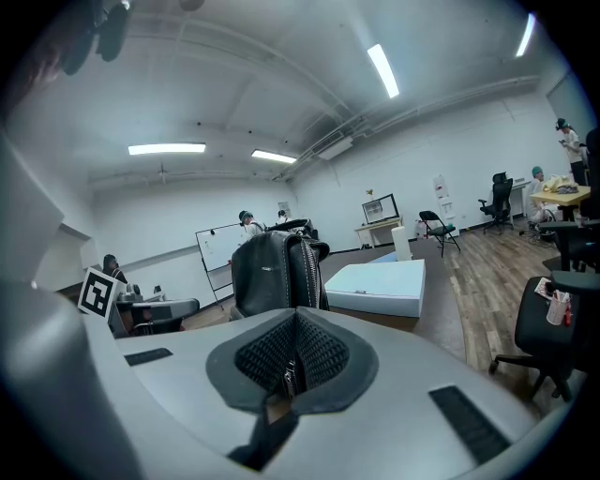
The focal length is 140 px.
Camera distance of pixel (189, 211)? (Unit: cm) 282.9
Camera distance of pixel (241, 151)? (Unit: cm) 307.9
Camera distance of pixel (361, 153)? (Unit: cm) 337.8
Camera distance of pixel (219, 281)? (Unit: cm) 295.3
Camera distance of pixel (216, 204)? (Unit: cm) 330.2
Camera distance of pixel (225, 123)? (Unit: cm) 214.6
